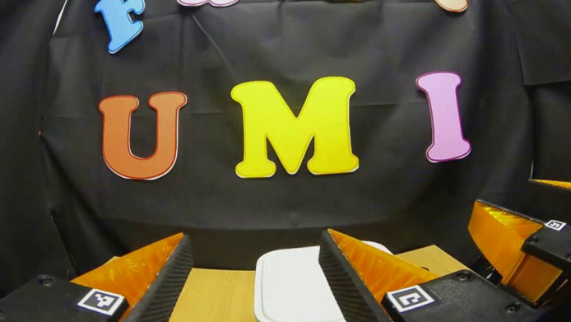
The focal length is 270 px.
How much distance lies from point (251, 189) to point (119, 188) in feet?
1.318

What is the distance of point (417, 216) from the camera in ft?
2.447

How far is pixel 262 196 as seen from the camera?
0.708m

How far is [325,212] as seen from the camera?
726 mm

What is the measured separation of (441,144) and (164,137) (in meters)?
0.809

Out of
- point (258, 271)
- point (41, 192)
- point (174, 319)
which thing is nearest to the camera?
point (258, 271)

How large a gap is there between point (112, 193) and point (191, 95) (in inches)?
16.57

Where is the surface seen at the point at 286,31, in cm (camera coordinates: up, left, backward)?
(41.8, -1.1, -67.1)

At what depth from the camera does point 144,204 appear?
27.00 inches

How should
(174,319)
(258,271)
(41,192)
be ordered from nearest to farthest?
1. (258,271)
2. (174,319)
3. (41,192)

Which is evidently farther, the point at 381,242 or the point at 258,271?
the point at 381,242

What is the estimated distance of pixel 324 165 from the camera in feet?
2.347

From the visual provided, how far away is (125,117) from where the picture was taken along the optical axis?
2.173ft

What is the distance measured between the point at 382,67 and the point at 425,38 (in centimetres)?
20.3

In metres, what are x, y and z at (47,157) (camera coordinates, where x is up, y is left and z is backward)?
(-0.021, 0.775, -0.602)

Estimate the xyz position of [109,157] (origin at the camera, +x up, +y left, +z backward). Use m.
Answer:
(-0.005, 0.527, -0.664)

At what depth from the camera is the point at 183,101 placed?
2.219 feet

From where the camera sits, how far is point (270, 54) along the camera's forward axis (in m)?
0.675

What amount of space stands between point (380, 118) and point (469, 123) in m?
0.315

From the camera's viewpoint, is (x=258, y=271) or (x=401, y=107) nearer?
(x=258, y=271)

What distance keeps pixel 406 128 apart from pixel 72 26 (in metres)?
1.182

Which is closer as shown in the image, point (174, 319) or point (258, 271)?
point (258, 271)

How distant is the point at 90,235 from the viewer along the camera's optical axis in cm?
68.4
